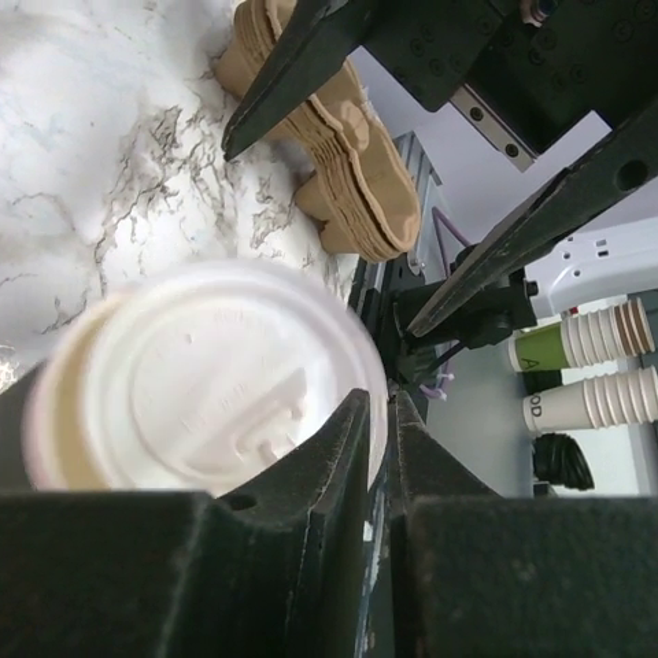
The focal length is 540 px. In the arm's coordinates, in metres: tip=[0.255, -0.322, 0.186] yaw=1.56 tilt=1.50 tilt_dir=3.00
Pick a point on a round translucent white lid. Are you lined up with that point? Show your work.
Round translucent white lid: pixel (228, 359)
Spot straight below the gripper: (251, 434)
Gap right in the picture ~ -0.013 m
Gap up in the picture ~ 0.021 m
Picture right, in the arm's axes = (cos(yaw), sin(yaw)) = (cos(1.56), sin(1.56)) = (0.011, 1.000)
Picture up, in the arm's axes = (-sin(yaw), cos(yaw)) = (-1.000, 0.011)
Move = gap right * picture right + gap up * picture up = -0.013 * (0.011, 1.000) + 0.021 * (-1.000, 0.011) = (-0.021, -0.013) m
Target = tip + move = (0.255, -0.322) + (-0.021, -0.013) = (0.234, -0.335) m
Length of the move = sqrt((-0.021)**2 + (-0.013)**2) = 0.025 m
Lined up (within 0.02 m)? 0.025 >= 0.02, so no
